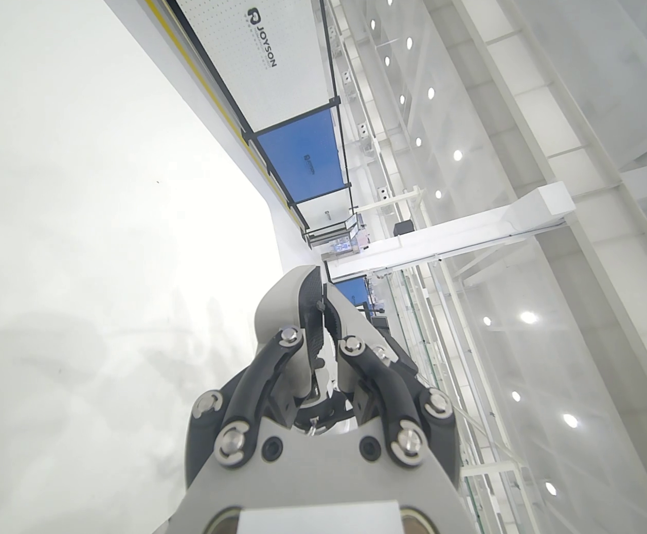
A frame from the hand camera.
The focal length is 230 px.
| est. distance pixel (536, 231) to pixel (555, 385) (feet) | 7.0 |
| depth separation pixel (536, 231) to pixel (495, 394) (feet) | 3.9 |
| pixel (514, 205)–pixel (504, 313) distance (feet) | 5.9 |
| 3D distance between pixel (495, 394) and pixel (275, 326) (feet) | 18.4 |
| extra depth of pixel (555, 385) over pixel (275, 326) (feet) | 10.0 |
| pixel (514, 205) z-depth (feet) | 9.8 |
